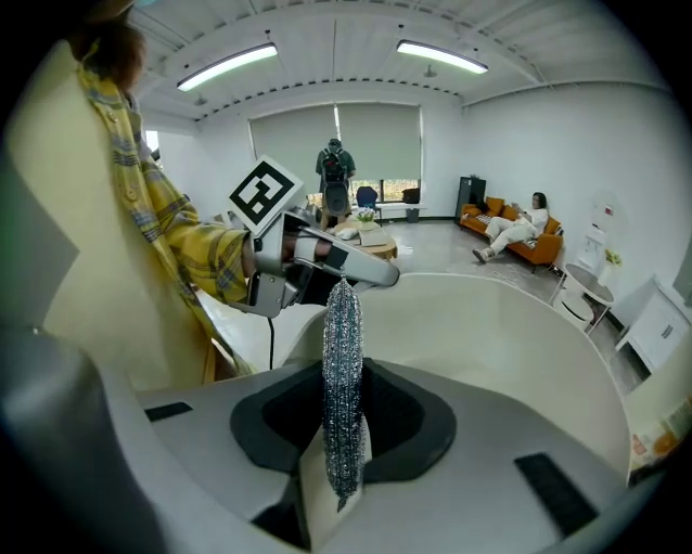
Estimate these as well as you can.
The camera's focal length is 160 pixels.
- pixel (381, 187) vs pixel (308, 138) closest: Pixel (308, 138)
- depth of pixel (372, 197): 2.9 meters
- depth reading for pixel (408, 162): 2.8 meters
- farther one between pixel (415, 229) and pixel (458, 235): Pixel (415, 229)
